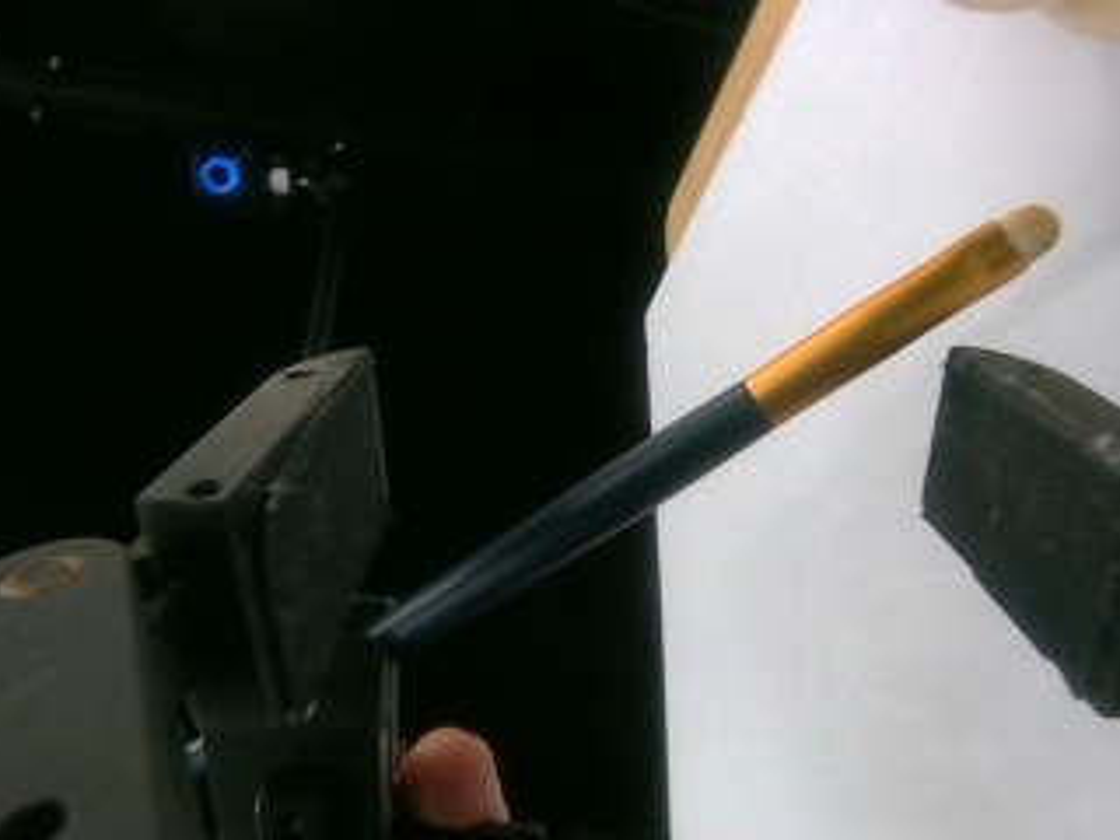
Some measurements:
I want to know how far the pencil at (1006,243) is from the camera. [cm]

9.0 cm

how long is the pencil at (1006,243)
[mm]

99 mm

